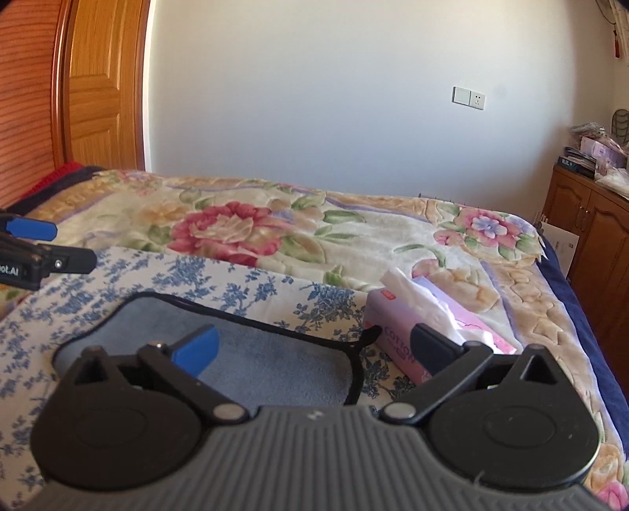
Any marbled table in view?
no
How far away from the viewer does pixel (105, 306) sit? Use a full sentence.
Pixel (105, 306) lies at roughly 0.308 m from the camera.
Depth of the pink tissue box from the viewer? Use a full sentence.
Looking through the camera, the pink tissue box is about 0.275 m away.
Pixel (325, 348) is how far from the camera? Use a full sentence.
The photo places pixel (325, 348) at a depth of 0.286 m.
